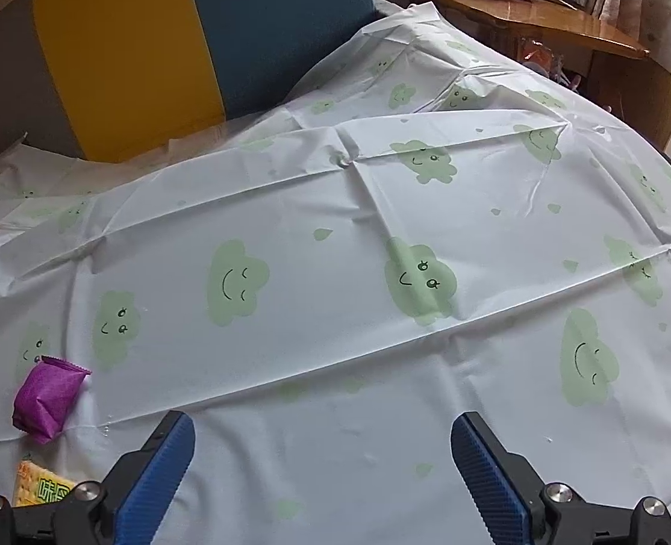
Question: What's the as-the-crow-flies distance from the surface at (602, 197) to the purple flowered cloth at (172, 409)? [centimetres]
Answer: no purple flowered cloth in this image

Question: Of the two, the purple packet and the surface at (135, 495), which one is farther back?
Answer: the purple packet

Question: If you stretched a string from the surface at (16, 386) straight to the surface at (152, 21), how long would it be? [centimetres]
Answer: 74.1 centimetres

